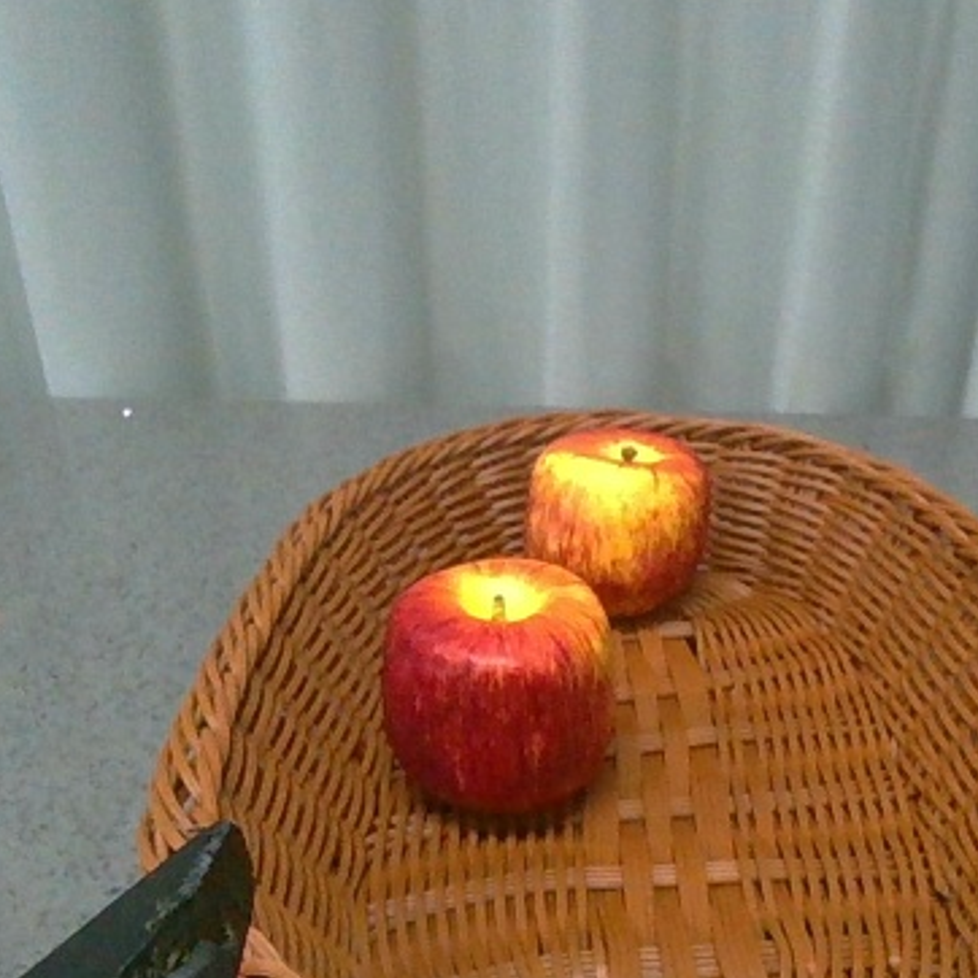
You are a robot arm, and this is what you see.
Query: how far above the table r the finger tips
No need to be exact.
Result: The tips are 0.15 m up.
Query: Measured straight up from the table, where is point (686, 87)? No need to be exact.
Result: It's 0.18 m up.
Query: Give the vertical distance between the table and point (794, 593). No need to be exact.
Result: It's 0.02 m up.
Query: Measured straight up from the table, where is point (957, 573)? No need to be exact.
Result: Its height is 0.06 m.
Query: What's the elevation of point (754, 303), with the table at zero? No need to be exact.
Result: It's 0.06 m up.
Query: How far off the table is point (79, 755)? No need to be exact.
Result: It's 0.00 m up.
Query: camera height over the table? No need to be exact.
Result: The camera is at 0.22 m.
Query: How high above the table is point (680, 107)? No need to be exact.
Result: Its height is 0.17 m.
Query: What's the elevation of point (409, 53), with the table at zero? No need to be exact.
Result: Its height is 0.19 m.
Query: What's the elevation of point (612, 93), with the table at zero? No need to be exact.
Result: Its height is 0.18 m.
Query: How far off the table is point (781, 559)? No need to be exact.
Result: It's 0.03 m up.
